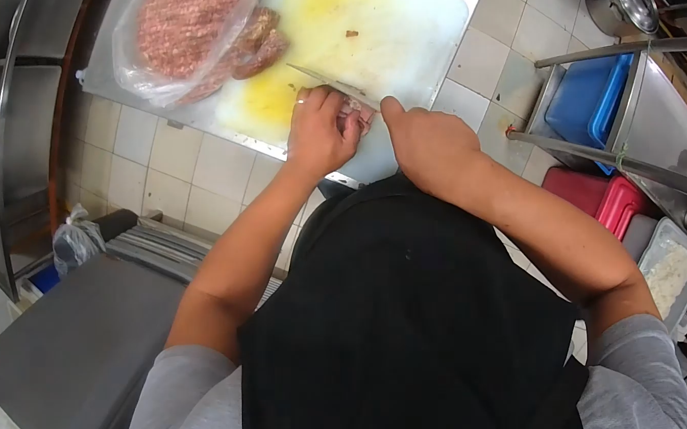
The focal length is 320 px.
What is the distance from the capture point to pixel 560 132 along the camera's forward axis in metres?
1.04

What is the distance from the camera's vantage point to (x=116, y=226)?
124.1cm

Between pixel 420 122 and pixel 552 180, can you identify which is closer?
pixel 420 122

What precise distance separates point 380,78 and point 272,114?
191 millimetres

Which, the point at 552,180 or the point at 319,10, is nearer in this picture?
the point at 319,10

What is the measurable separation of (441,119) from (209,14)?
15.96 inches

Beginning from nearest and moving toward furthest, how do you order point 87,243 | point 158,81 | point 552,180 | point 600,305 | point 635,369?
1. point 635,369
2. point 600,305
3. point 158,81
4. point 87,243
5. point 552,180

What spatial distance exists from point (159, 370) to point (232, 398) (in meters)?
0.11

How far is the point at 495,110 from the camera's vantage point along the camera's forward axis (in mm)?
1272

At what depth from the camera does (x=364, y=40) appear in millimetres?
468

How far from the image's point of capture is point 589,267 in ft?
0.85

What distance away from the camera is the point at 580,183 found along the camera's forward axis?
1.25 meters

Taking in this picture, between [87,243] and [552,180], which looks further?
[552,180]

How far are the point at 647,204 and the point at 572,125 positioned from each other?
429mm

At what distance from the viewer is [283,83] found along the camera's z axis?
0.49m

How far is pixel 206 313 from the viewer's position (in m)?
0.33

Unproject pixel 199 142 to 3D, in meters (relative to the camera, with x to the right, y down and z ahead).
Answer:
(-0.723, -0.367, 1.442)

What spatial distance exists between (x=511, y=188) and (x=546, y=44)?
55.51 inches

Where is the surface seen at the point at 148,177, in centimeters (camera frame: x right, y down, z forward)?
(-105.6, -21.3, 146.5)

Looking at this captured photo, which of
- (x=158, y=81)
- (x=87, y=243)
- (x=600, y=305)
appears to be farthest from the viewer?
(x=87, y=243)

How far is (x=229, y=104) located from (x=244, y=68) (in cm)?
7.3

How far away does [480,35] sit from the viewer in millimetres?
1146

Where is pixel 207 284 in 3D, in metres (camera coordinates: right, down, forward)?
(-0.164, 0.082, 0.345)
